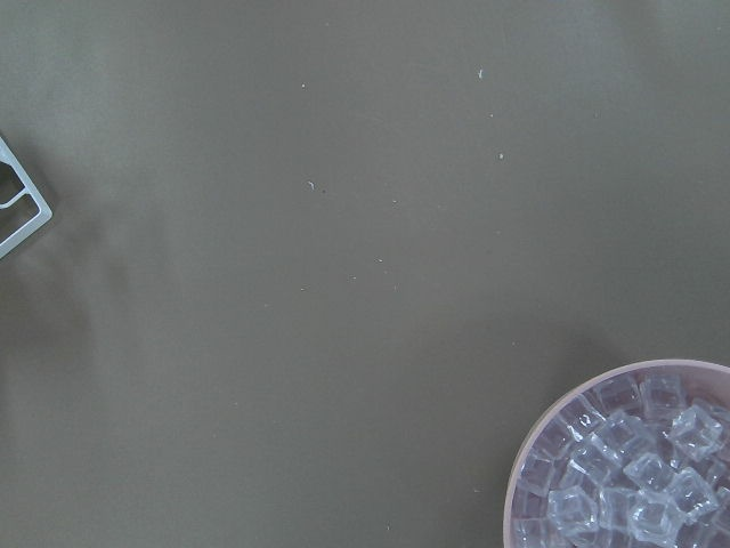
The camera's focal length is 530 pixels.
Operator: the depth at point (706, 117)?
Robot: That's 413 millimeters.
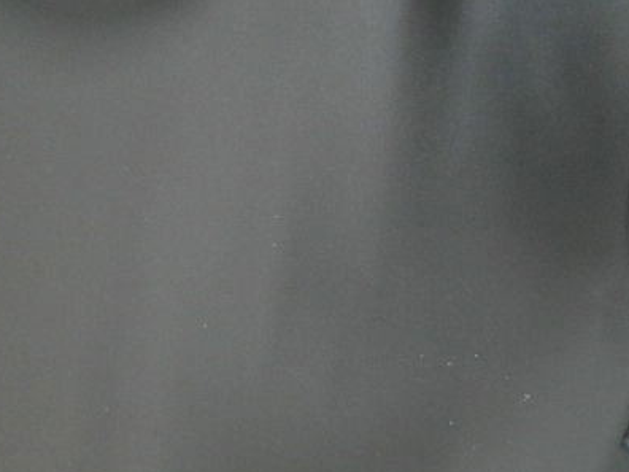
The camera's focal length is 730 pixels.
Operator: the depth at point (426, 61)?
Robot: That's 315 millimeters.
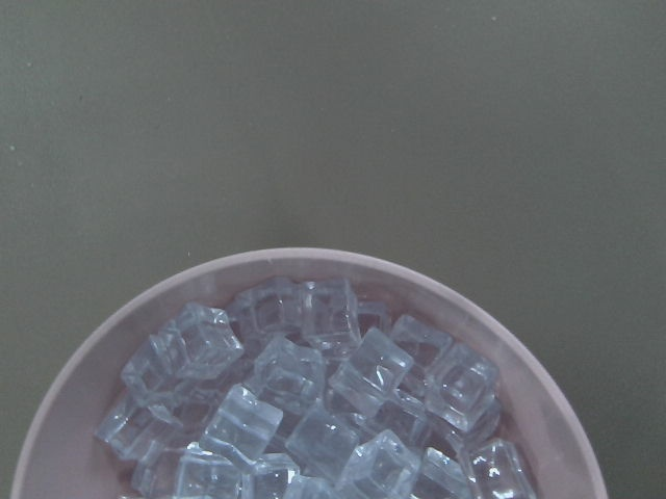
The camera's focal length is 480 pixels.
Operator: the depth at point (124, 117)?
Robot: That's 268 millimeters.
